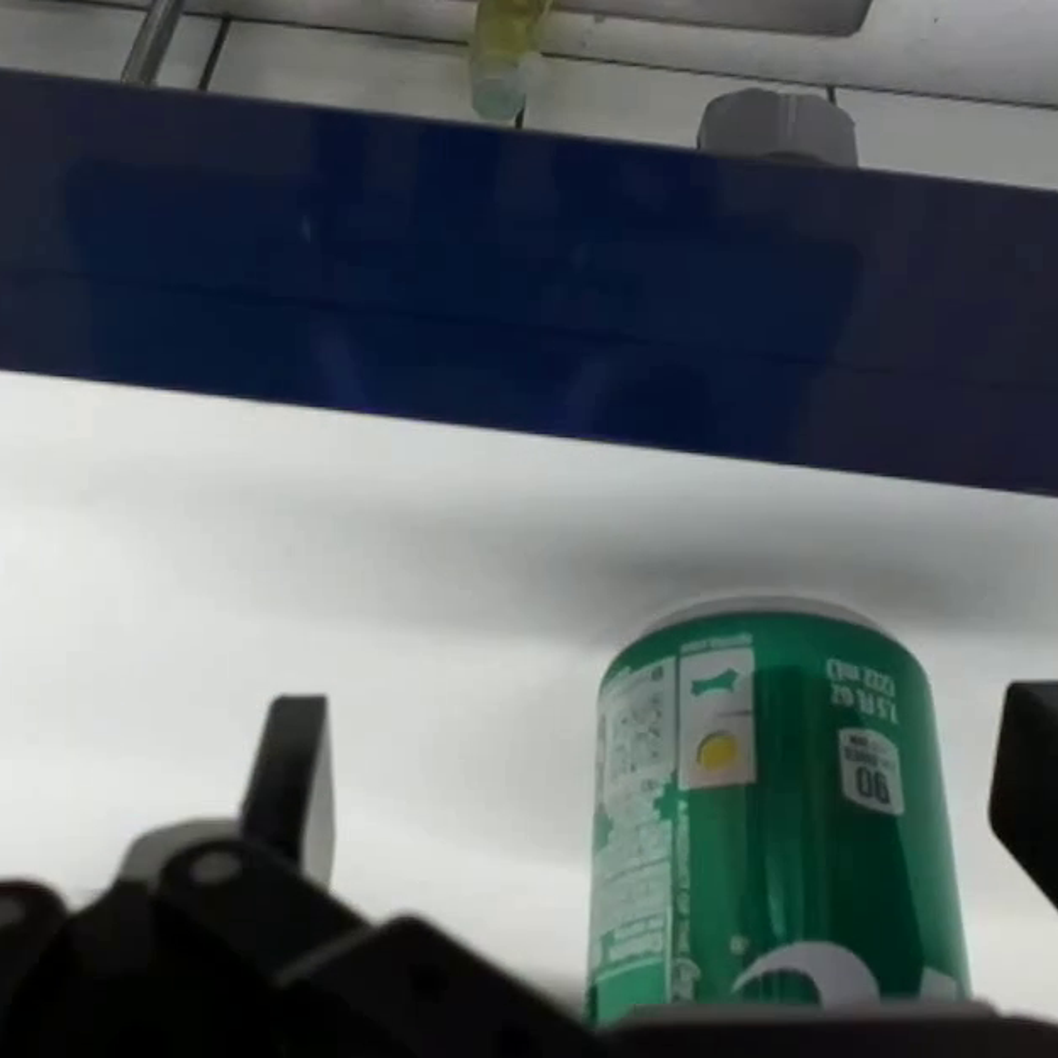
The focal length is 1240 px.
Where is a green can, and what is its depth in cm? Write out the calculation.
Location: (777, 901)
Opposite edges: (595, 817), (941, 792)
Size in pixels = sqrt((941 - 595)^2 + (817 - 792)^2) = 347 px
Physical size ≈ 5.3 cm
Depth = focal length * physical size / size in pixels = 1240 * 5.3 / 347 = 18.9 cm
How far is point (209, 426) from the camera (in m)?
0.188
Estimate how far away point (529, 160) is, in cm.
21.7
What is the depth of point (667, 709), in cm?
19.9
